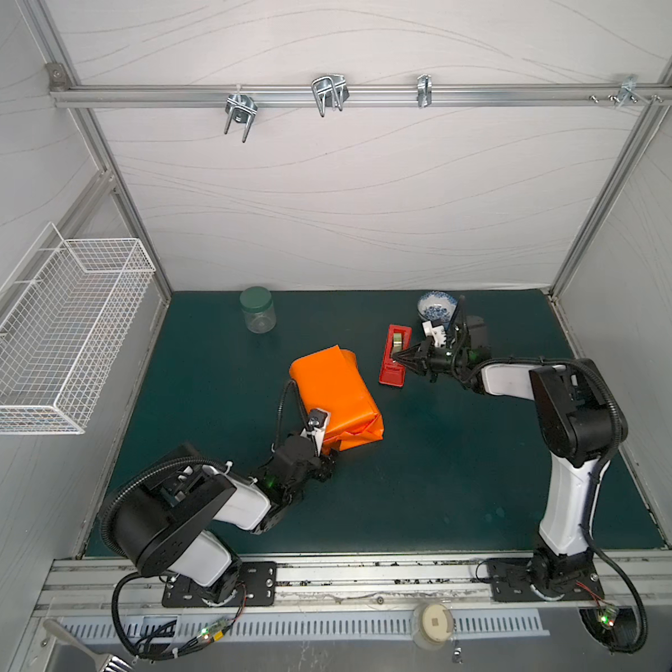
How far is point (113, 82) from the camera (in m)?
0.82
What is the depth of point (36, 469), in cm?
73.4
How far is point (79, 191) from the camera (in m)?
0.88
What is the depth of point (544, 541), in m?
0.67
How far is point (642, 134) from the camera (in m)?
0.90
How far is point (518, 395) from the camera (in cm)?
67.1
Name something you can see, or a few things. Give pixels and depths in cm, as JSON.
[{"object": "right metal bracket", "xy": [628, 91], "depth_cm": 78.6}, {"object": "green lid glass jar", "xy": [257, 302], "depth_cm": 107.7}, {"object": "white wire basket", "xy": [51, 352], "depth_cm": 70.5}, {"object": "aluminium cross rail", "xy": [60, 94], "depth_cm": 78.7}]
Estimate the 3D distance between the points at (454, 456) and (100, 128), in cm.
106.4
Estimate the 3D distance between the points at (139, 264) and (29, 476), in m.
0.42
